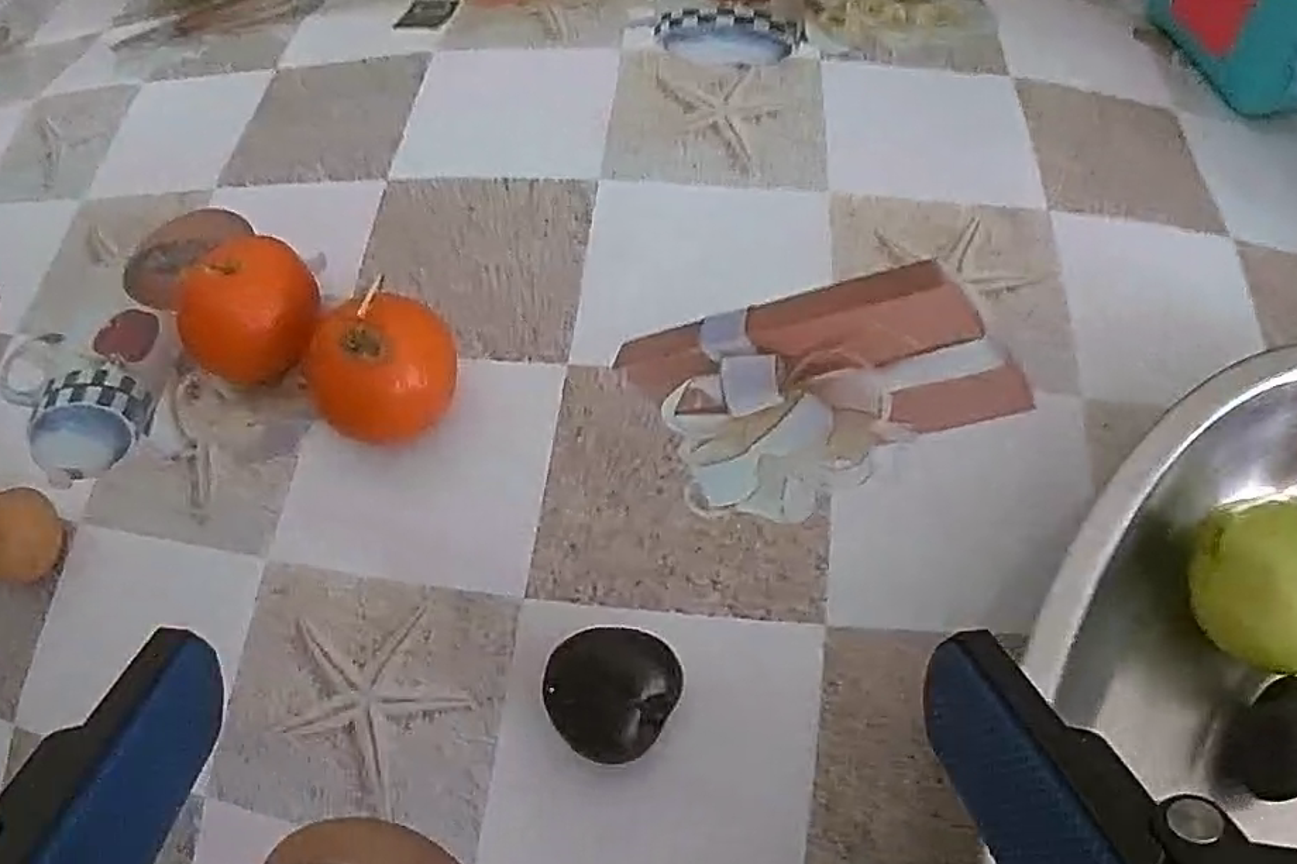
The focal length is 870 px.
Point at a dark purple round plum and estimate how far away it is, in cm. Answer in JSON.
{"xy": [611, 695], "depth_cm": 15.7}
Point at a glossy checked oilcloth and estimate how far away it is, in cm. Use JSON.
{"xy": [474, 230], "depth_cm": 24.6}
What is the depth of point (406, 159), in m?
0.27
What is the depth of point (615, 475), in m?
0.20
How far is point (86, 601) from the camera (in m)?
0.20
